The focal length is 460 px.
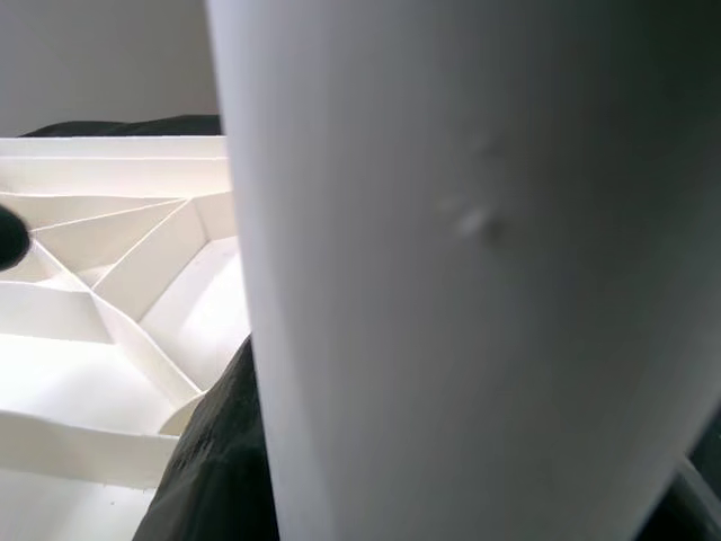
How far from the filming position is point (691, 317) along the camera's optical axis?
6.5cm

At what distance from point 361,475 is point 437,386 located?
1.7 cm

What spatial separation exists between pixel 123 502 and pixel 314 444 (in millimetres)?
151

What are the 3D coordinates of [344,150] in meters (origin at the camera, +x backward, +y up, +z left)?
(-0.062, 0.016, 0.002)

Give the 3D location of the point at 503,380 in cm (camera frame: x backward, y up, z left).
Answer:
(-5.9, -1.5, -1.8)

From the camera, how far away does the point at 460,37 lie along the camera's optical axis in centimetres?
5.2

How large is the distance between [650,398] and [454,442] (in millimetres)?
30

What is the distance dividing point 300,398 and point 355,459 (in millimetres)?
12

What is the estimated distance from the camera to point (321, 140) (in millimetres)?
64

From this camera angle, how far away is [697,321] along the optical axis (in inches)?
2.61

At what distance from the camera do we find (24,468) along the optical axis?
0.185m

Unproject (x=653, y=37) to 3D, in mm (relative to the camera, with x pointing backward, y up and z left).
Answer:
(-50, 25, -32)

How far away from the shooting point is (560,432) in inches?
2.41

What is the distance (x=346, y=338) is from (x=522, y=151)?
3.3 centimetres

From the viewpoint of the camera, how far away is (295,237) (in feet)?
0.212

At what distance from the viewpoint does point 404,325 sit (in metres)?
0.060

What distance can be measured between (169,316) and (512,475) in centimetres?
24.8

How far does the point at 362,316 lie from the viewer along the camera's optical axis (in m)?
0.062
